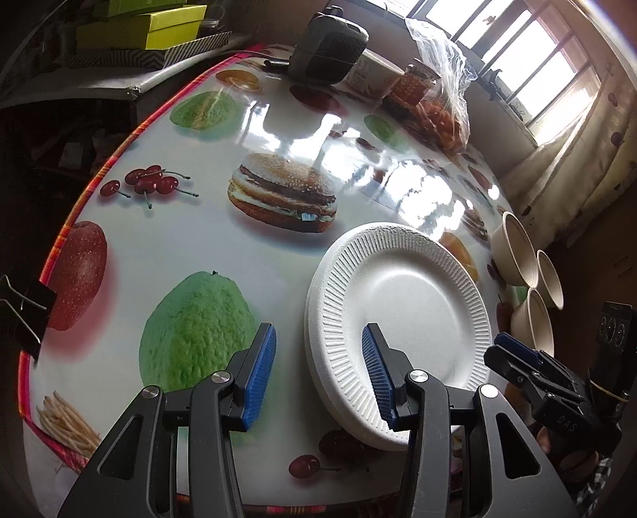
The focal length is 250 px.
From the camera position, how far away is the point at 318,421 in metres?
0.13

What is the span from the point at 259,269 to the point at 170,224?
7.2 cm

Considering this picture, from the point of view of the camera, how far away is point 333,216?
207 mm

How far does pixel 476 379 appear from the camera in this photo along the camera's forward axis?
0.16m

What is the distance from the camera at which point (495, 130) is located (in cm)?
56.8

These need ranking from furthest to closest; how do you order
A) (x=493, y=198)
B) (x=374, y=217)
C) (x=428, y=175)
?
(x=493, y=198) → (x=428, y=175) → (x=374, y=217)

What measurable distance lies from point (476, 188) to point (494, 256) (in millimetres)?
213

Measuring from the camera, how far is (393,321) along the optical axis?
169 mm

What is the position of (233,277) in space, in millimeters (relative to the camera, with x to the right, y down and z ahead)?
(-54, 6, 151)

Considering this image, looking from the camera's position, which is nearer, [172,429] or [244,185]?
[172,429]

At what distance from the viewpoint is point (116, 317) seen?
108 millimetres

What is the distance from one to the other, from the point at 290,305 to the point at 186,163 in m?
0.14

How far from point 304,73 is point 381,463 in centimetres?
48.1

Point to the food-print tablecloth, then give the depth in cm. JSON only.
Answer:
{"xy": [255, 255], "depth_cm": 16.3}

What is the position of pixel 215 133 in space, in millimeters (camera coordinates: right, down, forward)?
(-99, -130, 197)

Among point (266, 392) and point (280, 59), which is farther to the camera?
point (280, 59)

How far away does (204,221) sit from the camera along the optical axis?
15.8 cm

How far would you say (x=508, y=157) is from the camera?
0.63 m
